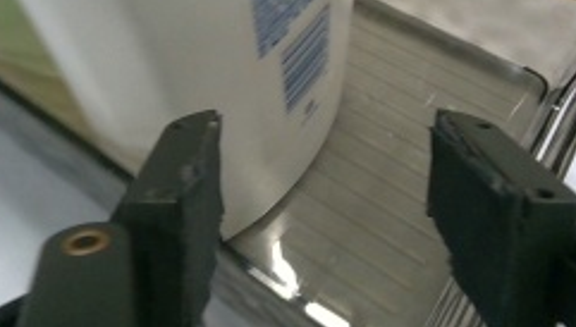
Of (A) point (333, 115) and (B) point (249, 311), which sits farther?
(A) point (333, 115)

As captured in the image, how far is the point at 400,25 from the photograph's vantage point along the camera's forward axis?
233mm

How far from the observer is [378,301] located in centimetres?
17.9

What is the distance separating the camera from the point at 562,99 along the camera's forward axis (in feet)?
0.574

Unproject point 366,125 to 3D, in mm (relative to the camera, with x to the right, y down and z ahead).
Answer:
(32, -16, 210)

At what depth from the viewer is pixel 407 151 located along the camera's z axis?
0.671ft

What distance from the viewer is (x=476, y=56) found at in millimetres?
224

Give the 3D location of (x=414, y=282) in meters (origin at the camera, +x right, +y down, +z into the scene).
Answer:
(0.043, 0.040, 0.181)

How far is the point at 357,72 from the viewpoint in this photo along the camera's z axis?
222mm

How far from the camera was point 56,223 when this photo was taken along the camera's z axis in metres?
0.193

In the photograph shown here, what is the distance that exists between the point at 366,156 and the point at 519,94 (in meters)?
0.071

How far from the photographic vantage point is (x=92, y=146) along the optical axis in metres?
0.107

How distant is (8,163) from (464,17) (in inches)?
7.77

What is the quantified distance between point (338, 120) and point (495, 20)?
0.254 feet

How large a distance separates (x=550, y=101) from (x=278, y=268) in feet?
0.404

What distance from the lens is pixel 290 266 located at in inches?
7.27

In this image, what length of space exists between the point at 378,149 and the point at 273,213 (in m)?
0.049

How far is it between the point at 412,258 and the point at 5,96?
137 millimetres

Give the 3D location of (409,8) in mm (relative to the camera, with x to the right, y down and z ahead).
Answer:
(55, -71, 232)
